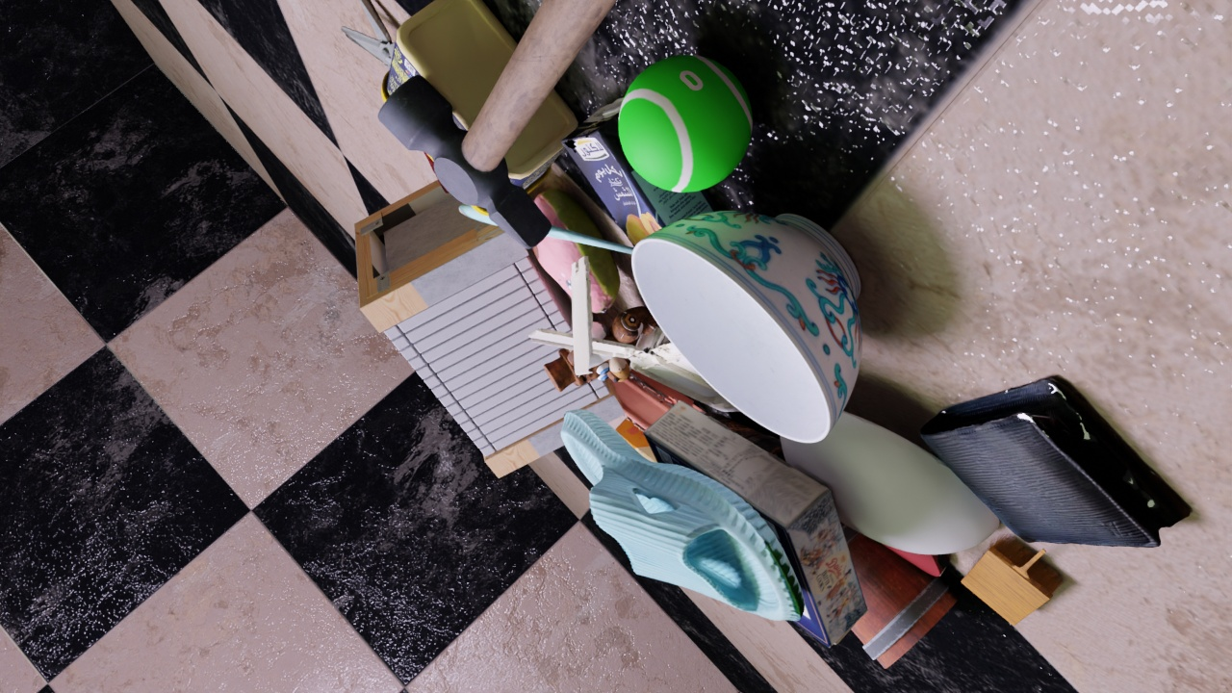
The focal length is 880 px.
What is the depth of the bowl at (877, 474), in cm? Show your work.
Edge pixels: (842, 412), (975, 546)
True size ~ 12.2 cm
Size in pixels = sqrt((975 - 842)**2 + (546 - 412)**2) = 189 px
Distance from the camera = focal length * true size / size in pixels = 880 * 12.2 / 189 = 56.8 cm
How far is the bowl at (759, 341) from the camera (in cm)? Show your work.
Edge pixels: (784, 213), (783, 438)
True size ~ 12.3 cm
Size in pixels = sqrt((784 - 783)**2 + (438 - 213)**2) = 225 px
Distance from the camera = focal length * true size / size in pixels = 880 * 12.3 / 225 = 48.1 cm
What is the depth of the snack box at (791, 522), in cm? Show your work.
Edge pixels: (678, 402), (860, 618)
True size ~ 20.0 cm
Size in pixels = sqrt((860 - 678)**2 + (618 - 402)**2) = 282 px
Distance from the camera = focal length * true size / size in pixels = 880 * 20.0 / 282 = 62.4 cm
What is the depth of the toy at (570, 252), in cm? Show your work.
Edge pixels: (535, 196), (615, 301)
True size ~ 11.0 cm
Size in pixels = sqrt((615 - 535)**2 + (301 - 196)**2) = 132 px
Distance from the camera = focal length * true size / size in pixels = 880 * 11.0 / 132 = 73.3 cm
